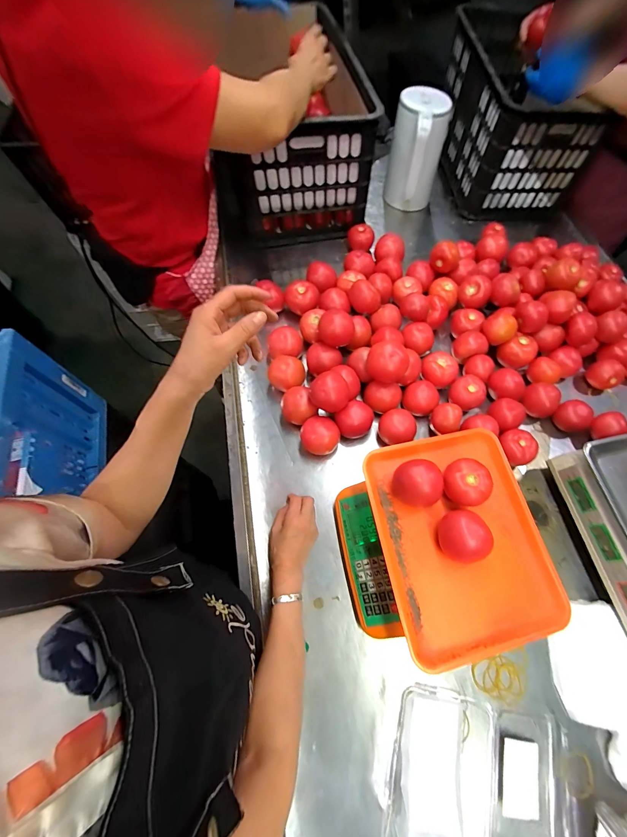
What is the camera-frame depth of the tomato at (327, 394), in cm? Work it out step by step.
Opposite edges: (332, 369), (332, 414)
Actual span across the line of sight ~ 8.2 cm
Apparent span = 414 - 369 = 45 px
Focal length ~ 300 px
Distance from the camera = focal length * actual span / apparent span = 300 * 8.2 / 45 = 54.7 cm
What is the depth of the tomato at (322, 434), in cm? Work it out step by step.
Opposite edges: (320, 416), (320, 457)
Actual span across the line of sight ~ 8.0 cm
Apparent span = 457 - 416 = 41 px
Distance from the camera = focal length * actual span / apparent span = 300 * 8.0 / 41 = 58.5 cm
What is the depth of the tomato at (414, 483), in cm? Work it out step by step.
Opposite edges: (391, 484), (443, 484)
Actual span across the line of sight ~ 7.5 cm
Apparent span = 443 - 391 = 52 px
Distance from the camera = focal length * actual span / apparent span = 300 * 7.5 / 52 = 43.3 cm
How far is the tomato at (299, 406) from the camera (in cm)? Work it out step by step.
Opposite edges: (299, 386), (299, 427)
Actual span across the line of sight ~ 8.0 cm
Apparent span = 427 - 386 = 41 px
Distance from the camera = focal length * actual span / apparent span = 300 * 8.0 / 41 = 58.5 cm
